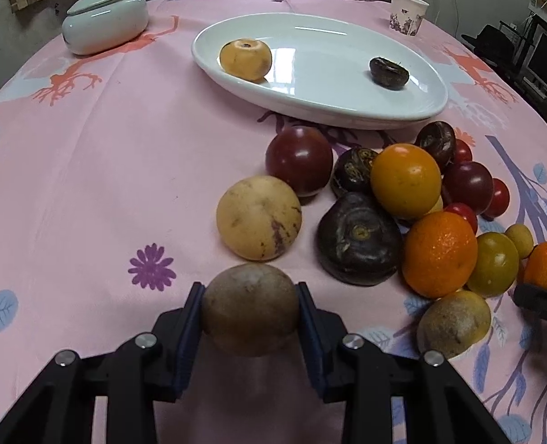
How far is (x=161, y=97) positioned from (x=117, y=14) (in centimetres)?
21.1

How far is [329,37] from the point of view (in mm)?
301

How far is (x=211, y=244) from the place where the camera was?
0.143 metres

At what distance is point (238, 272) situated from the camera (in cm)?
10.6

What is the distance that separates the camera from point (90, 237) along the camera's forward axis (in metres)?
0.135

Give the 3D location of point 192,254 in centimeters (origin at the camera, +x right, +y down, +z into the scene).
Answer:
(-4.2, 1.7, 13.9)

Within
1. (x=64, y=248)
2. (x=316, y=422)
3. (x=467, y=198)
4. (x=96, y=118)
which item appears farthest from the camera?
(x=96, y=118)

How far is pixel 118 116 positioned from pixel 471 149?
32.9 centimetres

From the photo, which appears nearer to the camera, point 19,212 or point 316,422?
point 316,422

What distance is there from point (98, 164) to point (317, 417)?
0.202 meters

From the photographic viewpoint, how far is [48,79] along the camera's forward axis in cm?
23.7

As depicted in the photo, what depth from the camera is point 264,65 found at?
0.209 meters

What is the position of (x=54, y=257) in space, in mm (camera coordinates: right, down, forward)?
(-126, 22, 124)

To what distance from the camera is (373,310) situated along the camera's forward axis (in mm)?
131

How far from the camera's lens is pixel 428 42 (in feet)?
1.258

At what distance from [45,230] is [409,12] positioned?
0.570 m

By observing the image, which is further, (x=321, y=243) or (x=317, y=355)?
(x=321, y=243)

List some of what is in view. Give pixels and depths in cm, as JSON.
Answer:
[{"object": "pink tablecloth", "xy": [68, 184], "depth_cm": 15.2}, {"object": "paper cup", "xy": [407, 13], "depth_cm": 33.7}, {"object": "yellow-orange fruit", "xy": [245, 59], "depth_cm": 20.2}, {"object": "dark fruit", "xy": [388, 73], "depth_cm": 22.9}, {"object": "brown round fruit", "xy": [249, 308], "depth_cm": 9.6}, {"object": "lidded ceramic jar", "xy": [106, 20], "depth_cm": 24.9}]
